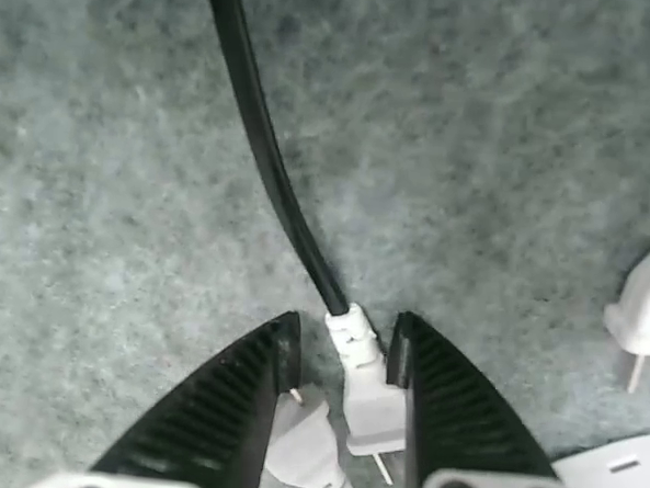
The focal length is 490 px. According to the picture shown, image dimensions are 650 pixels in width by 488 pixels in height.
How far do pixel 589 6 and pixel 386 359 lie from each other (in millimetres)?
87

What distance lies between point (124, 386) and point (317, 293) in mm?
64

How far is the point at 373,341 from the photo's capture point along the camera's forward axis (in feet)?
0.396

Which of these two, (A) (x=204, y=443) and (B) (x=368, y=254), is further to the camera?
(B) (x=368, y=254)

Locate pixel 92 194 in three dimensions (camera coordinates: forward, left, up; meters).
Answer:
(0.114, 0.052, 0.011)

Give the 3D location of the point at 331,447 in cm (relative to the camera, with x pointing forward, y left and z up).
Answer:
(12.8, -0.2, -5.3)

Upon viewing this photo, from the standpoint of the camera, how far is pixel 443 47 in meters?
0.092

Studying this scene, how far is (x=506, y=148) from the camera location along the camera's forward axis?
3.90 inches

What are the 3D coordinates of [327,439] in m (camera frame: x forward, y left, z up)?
(0.127, -0.001, -0.050)

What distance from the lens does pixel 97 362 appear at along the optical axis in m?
0.137

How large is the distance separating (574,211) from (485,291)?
0.026m

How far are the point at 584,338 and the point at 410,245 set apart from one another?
0.161ft

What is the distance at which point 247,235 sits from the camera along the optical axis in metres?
0.114

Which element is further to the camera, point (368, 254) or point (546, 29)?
point (368, 254)

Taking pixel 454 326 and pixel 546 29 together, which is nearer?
pixel 546 29

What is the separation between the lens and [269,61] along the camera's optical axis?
9.7 cm

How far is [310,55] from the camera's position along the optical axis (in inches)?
3.75

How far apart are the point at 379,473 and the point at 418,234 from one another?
0.079 meters

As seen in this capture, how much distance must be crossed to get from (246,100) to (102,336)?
0.079m

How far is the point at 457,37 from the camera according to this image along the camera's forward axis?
0.091 meters

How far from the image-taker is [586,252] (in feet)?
0.352
